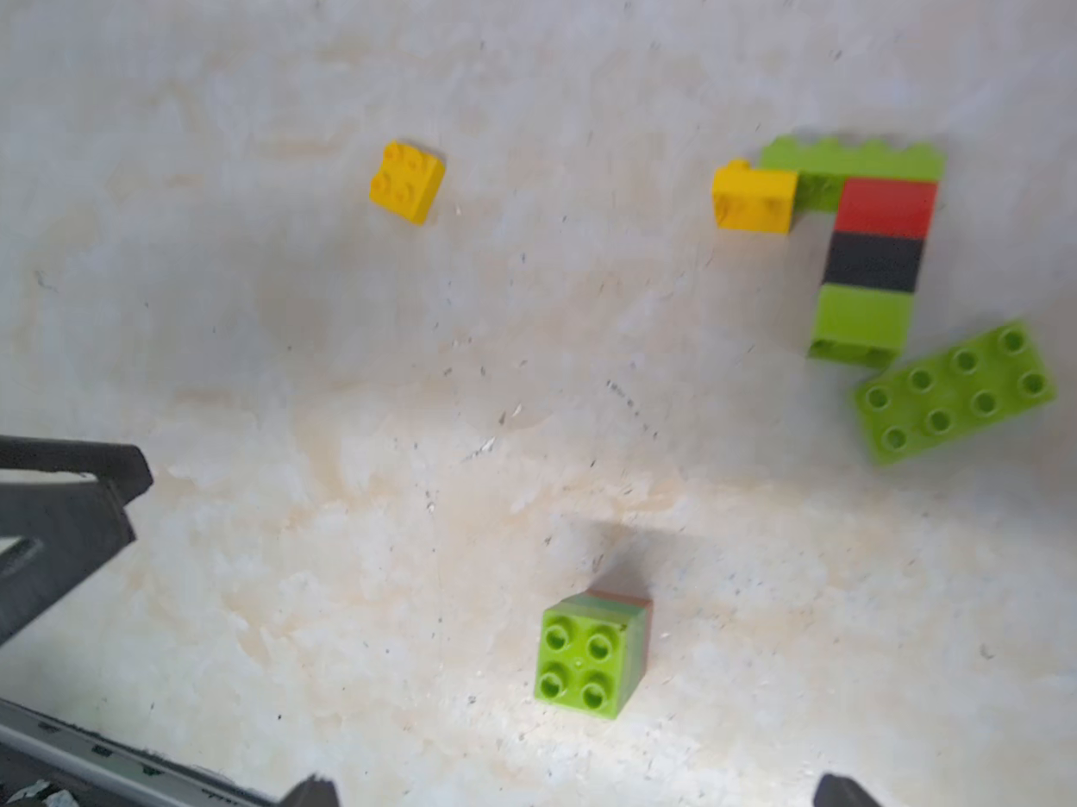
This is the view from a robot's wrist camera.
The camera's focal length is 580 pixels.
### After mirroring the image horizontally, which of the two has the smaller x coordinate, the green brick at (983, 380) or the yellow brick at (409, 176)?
the green brick

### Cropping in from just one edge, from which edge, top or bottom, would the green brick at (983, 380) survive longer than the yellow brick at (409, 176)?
top

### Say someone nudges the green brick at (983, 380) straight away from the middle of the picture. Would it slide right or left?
right

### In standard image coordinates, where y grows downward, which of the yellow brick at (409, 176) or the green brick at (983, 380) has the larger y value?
the green brick

